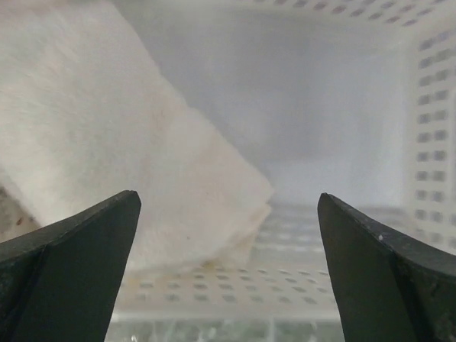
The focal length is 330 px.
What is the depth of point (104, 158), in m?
0.154
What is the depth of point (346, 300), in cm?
11.1
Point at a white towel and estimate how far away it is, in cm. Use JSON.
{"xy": [76, 124], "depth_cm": 14.3}
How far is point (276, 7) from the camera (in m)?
0.242
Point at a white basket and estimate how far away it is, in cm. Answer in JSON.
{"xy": [326, 63], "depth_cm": 25.9}
